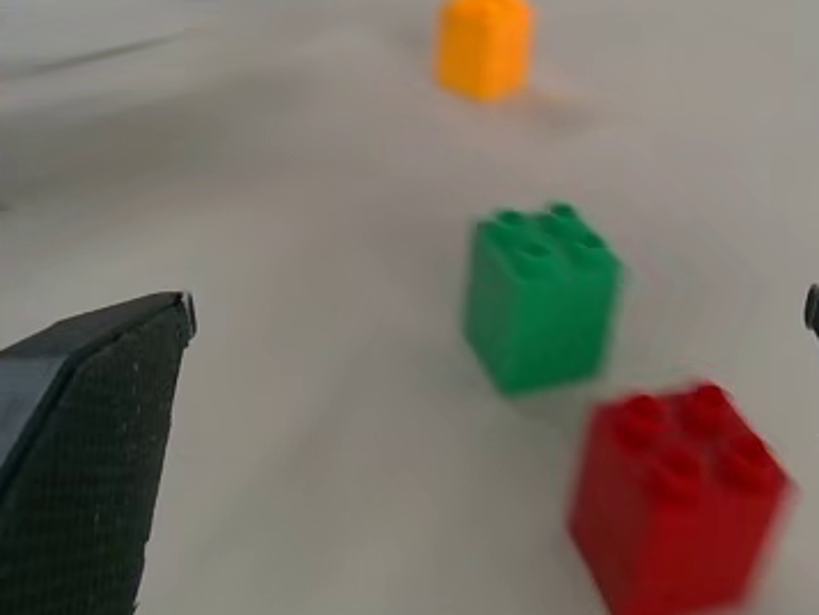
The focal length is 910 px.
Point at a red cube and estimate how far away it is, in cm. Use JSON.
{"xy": [684, 489], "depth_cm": 16.2}
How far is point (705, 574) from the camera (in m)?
0.17
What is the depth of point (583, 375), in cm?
24.7
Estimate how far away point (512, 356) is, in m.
0.23
